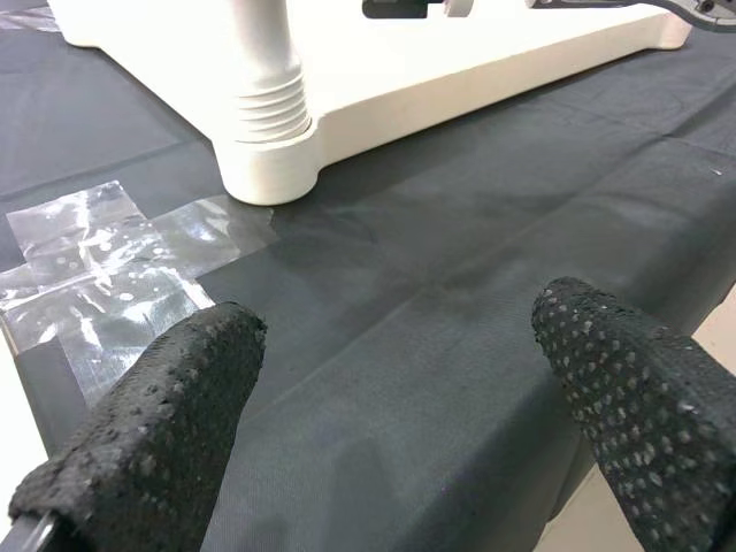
<question>Is point [409, 501] at less than 80 mm from the camera?</question>
<answer>no</answer>
<question>Is point [519, 466] at less than 400 mm from the camera?</question>
<answer>yes</answer>
<question>Is point [639, 211] at less than 700 mm from the camera?</question>
<answer>yes</answer>
<question>Is point [59, 127] at less than 160 mm from the camera?</question>
<answer>no</answer>
<question>Is point [676, 529] at less than 32 mm from the camera?</question>
<answer>no</answer>
<question>Is point [482, 330] at less than 90 mm from the camera?</question>
<answer>no</answer>
<question>How much distance separates the camera from point [483, 366], in millimetres? Digits only.</question>
<answer>199</answer>
<question>Report the point-to-point distance between point [676, 529] and point [482, 330]. Answer in millimetres. Digits only.</question>
<answer>150</answer>
